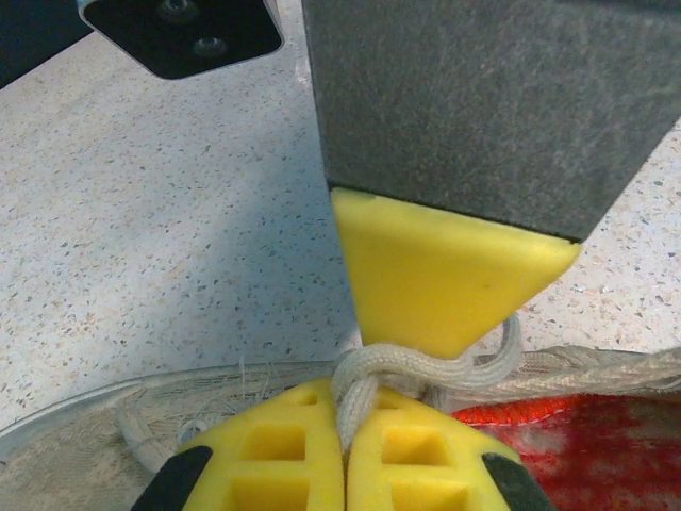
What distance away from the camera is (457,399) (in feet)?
0.343

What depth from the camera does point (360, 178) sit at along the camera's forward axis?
0.057m

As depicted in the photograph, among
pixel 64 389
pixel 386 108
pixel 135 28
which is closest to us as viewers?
pixel 386 108

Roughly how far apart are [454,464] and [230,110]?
12.19 inches

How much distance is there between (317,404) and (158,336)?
0.146m

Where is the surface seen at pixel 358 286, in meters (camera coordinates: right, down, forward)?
(0.003, 0.005, 0.068)

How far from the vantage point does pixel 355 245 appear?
6.1 centimetres

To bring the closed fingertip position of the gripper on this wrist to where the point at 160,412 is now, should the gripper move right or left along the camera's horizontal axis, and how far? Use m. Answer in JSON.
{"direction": "left", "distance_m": 0.057}

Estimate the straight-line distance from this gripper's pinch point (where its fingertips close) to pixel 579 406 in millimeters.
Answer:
71

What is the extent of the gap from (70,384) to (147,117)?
8.70 inches

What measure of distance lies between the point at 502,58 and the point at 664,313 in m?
0.174

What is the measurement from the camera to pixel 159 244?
0.782 feet

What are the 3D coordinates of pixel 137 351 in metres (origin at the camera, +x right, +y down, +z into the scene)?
(-0.096, 0.046, 0.196)

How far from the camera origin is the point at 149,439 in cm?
12.0

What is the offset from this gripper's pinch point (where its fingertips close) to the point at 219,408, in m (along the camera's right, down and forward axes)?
(-0.038, 0.012, 0.032)

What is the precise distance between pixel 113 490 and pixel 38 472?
0.074ft

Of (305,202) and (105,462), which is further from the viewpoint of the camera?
(305,202)

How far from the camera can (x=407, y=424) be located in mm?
71

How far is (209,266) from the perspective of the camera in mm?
222

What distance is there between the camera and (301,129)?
0.940 ft

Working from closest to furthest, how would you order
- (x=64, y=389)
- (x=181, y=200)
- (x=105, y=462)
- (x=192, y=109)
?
(x=105, y=462) → (x=64, y=389) → (x=181, y=200) → (x=192, y=109)

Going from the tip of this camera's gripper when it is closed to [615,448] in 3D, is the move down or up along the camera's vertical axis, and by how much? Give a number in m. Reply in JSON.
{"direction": "down", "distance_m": 0.018}

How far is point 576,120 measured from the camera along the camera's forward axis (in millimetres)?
48

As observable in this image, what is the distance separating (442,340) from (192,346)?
15.1 cm

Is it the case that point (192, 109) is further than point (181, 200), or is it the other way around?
point (192, 109)

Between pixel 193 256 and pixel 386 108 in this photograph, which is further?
pixel 193 256

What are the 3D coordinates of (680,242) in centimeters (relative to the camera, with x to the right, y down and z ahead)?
(15.6, -0.6, 18.8)
